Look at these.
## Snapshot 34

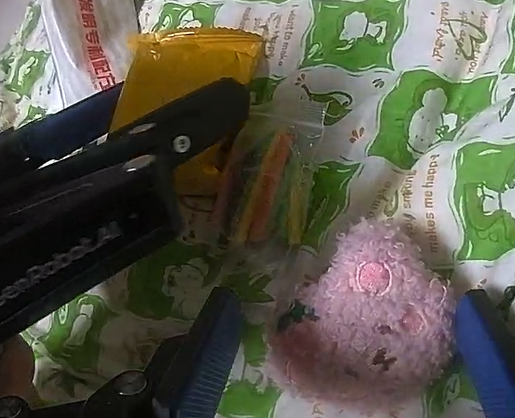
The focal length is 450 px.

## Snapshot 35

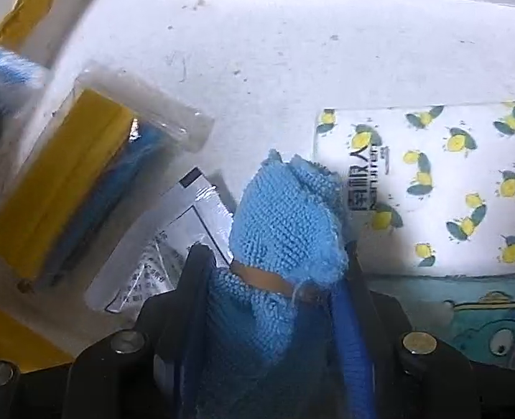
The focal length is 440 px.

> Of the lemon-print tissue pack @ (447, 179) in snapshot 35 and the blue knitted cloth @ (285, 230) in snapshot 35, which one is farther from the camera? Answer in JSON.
{"answer": "lemon-print tissue pack"}
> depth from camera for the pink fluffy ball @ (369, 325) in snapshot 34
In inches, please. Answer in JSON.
{"answer_in": 3.9}
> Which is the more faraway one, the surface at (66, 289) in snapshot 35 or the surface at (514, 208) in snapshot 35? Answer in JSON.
{"answer": "surface at (66, 289) in snapshot 35"}
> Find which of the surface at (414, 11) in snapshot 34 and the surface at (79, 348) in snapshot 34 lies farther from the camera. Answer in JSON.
{"answer": "surface at (79, 348) in snapshot 34"}
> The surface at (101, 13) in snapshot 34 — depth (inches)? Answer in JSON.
{"answer_in": 8.8}
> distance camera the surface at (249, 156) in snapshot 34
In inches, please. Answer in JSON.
{"answer_in": 6.8}
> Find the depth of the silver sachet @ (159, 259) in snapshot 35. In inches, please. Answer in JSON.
{"answer_in": 6.4}
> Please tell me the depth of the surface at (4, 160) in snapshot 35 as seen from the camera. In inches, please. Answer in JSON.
{"answer_in": 7.9}
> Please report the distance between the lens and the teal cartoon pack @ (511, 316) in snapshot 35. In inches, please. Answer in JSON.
{"answer_in": 4.4}
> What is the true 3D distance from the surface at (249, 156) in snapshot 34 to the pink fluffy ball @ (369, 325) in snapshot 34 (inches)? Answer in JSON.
{"answer_in": 3.6}
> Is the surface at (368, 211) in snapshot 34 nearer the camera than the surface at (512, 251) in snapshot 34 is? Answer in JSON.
{"answer": false}
